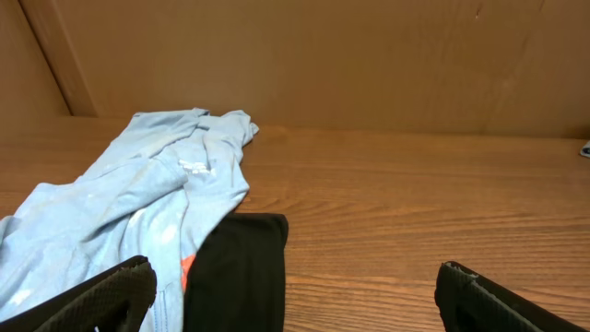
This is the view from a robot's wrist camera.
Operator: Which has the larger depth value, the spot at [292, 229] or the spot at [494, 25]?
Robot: the spot at [494, 25]
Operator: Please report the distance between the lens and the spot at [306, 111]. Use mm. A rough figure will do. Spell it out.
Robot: six hundred two millimetres
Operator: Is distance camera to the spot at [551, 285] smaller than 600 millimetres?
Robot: yes
